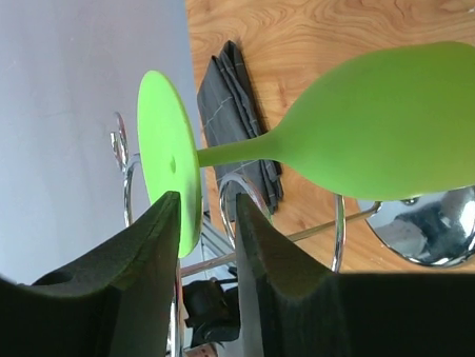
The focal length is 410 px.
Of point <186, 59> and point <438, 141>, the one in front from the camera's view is point <438, 141>.
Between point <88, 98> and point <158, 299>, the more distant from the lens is point <88, 98>.
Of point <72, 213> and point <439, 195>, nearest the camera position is point <439, 195>.
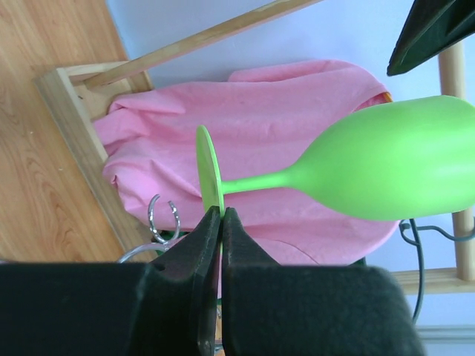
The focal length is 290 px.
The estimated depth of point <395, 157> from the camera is 0.16 m.
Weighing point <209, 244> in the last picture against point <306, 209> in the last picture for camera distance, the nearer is point <209, 244> in the last picture.
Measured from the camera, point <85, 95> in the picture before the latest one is 0.78 m away.
